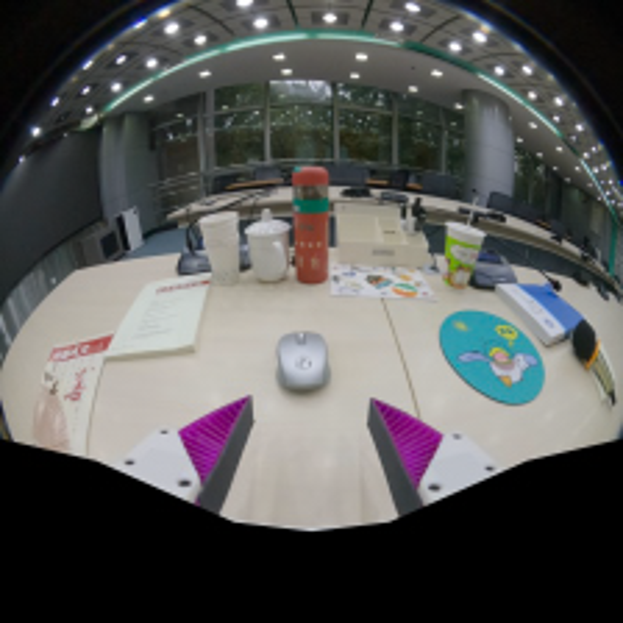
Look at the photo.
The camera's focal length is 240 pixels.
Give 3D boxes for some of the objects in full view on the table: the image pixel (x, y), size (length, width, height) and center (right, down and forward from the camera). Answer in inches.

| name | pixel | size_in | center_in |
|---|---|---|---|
| silver computer mouse | [301, 354] | [2.8, 2.2, 1.3] | [-0.4, 2.5, 11.1] |

